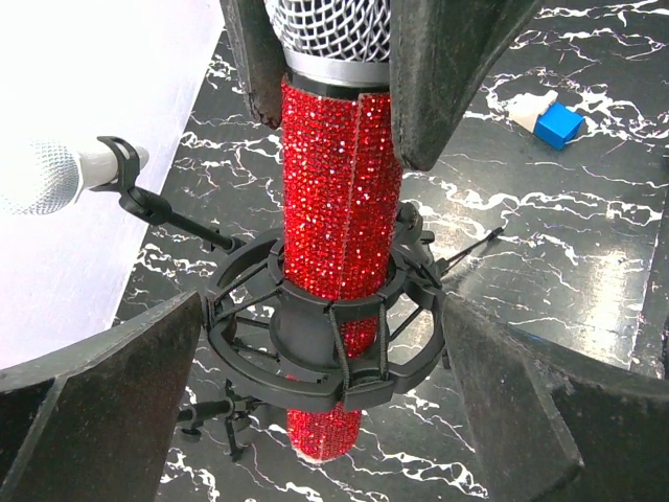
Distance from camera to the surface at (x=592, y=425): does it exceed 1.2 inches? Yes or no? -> yes
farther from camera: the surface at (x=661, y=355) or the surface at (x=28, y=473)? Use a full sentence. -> In terms of distance to the camera, between the surface at (x=661, y=355) and the surface at (x=28, y=473) the larger belongs to the surface at (x=661, y=355).
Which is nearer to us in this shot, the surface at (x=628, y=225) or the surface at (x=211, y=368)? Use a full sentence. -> In the comparison between the surface at (x=628, y=225) and the surface at (x=211, y=368), the closer to the camera is the surface at (x=628, y=225).
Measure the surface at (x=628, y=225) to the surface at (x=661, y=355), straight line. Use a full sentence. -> Measured point to point, the surface at (x=628, y=225) and the surface at (x=661, y=355) are 5.6 inches apart.
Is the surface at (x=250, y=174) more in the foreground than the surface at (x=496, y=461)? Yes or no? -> no
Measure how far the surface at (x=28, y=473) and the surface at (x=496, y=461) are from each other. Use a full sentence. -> The direct distance between the surface at (x=28, y=473) and the surface at (x=496, y=461) works out to 3.9 inches.
